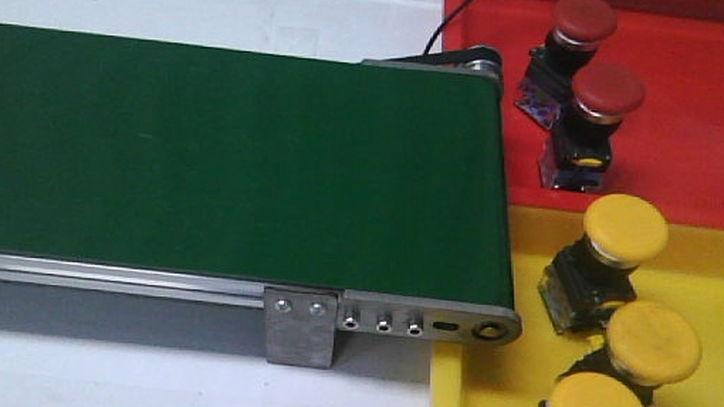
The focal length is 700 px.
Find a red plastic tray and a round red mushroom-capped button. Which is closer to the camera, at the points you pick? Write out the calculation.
Red plastic tray: pixel (696, 151), depth ≈ 46.1 cm
Round red mushroom-capped button: pixel (585, 19), depth ≈ 40.9 cm
Depths: 40.9 < 46.1
Closer to the camera: round red mushroom-capped button
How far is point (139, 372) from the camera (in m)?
0.35
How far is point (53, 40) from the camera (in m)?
0.38
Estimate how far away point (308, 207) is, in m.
0.33
